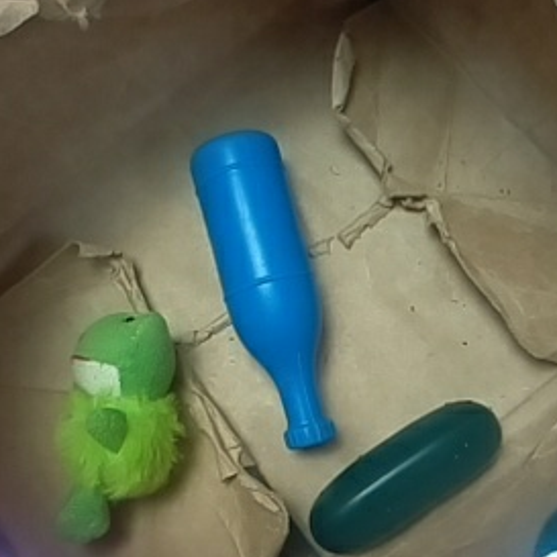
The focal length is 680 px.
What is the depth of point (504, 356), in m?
0.24
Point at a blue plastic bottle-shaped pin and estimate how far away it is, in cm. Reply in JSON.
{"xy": [264, 278], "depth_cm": 22.6}
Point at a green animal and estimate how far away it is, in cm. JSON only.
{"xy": [125, 423], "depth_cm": 21.5}
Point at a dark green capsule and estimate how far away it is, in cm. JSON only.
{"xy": [407, 474], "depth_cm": 22.1}
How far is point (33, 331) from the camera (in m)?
0.26
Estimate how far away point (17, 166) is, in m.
0.24
